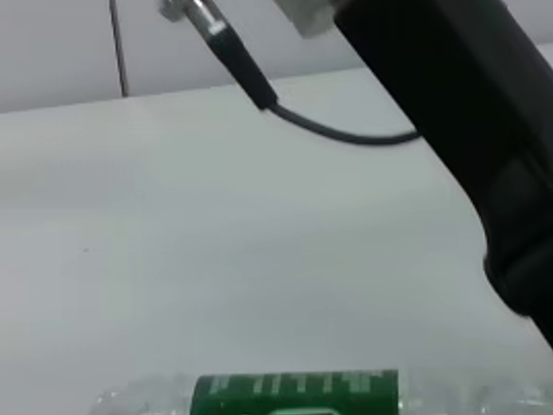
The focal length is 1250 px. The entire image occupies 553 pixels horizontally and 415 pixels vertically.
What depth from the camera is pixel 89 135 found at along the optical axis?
30.01 inches

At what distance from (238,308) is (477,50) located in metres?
0.246

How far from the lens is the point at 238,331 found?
49.4 centimetres

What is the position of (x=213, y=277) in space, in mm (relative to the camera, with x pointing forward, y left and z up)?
(548, 28, -31)

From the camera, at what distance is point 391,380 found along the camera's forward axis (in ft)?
1.057

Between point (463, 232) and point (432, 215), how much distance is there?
0.027 m

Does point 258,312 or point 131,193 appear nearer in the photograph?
point 258,312

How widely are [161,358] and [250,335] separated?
0.036 meters

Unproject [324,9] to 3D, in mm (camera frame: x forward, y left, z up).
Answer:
(310, -12, 48)

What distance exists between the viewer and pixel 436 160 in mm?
679

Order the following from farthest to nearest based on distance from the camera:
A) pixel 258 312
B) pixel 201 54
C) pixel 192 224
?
pixel 201 54, pixel 192 224, pixel 258 312

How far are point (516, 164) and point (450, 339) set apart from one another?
195 mm

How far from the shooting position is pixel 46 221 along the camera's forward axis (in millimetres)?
627

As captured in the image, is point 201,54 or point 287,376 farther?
point 201,54

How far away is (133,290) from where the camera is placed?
0.540 metres

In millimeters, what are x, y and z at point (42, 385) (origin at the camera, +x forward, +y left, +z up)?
(465, 86, -65)

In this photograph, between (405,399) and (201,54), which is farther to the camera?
(201,54)

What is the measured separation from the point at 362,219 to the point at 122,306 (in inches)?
5.27

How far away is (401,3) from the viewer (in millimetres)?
298

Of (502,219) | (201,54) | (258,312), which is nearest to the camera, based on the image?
(502,219)

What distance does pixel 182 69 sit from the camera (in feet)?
2.805

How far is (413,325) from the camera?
19.23 inches

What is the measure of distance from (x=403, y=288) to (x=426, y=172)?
15.2cm
